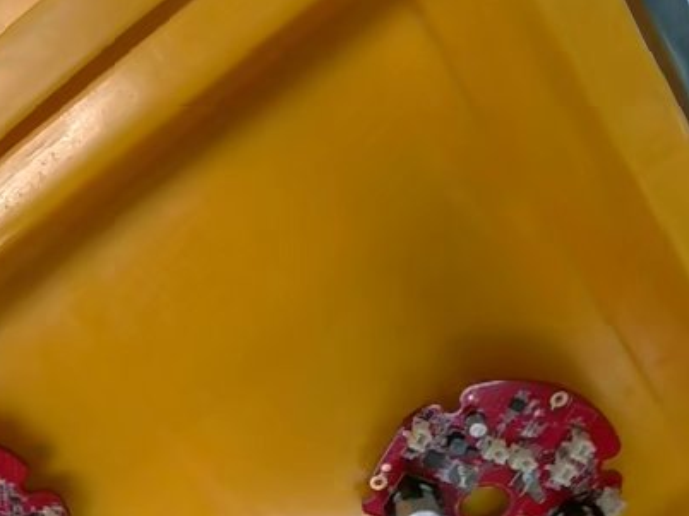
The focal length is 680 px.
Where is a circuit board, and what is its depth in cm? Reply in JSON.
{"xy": [533, 453], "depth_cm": 23.8}
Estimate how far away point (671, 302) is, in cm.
18.8
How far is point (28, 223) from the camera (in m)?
0.149
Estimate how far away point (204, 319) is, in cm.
22.5
